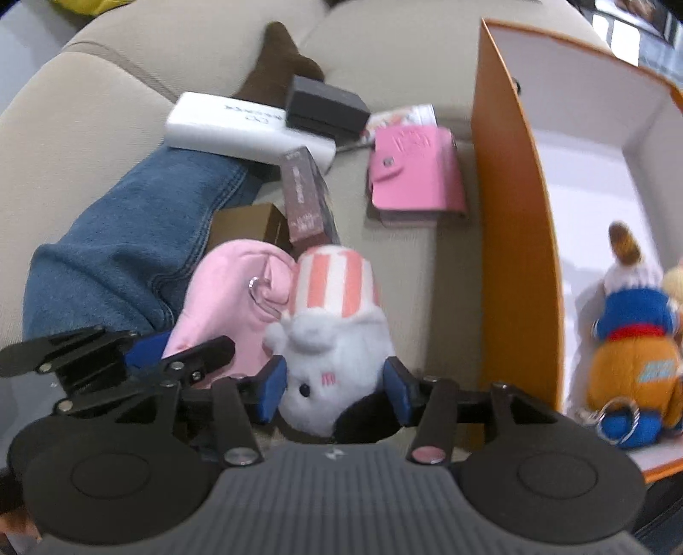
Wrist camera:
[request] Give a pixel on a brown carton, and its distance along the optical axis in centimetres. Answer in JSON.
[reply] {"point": [305, 201], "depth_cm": 21.2}
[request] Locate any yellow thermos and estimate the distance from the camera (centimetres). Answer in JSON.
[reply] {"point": null, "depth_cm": null}
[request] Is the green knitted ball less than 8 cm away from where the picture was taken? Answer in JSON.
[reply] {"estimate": null}
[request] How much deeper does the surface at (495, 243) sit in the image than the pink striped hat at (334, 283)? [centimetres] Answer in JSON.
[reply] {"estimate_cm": 3.1}
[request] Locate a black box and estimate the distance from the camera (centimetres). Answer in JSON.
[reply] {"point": [325, 107], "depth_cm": 25.5}
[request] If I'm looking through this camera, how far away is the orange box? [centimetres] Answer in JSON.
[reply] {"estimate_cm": 14.7}
